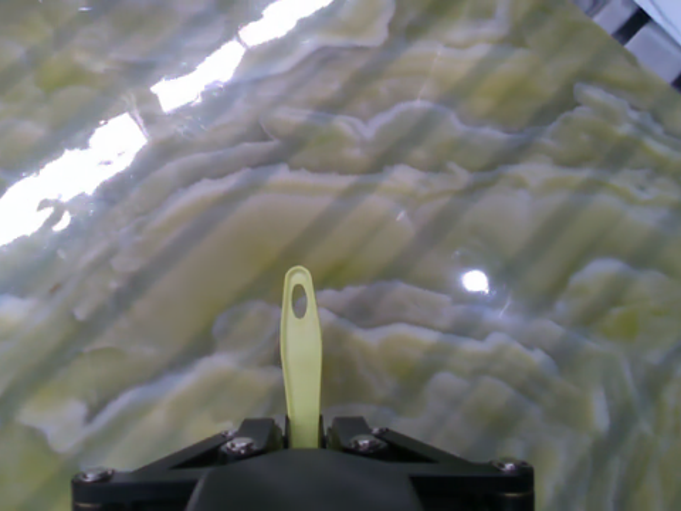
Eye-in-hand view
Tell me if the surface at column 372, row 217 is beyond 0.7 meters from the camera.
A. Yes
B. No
B
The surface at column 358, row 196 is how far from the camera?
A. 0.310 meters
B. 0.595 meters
A
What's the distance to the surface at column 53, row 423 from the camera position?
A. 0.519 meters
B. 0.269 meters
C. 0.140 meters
B
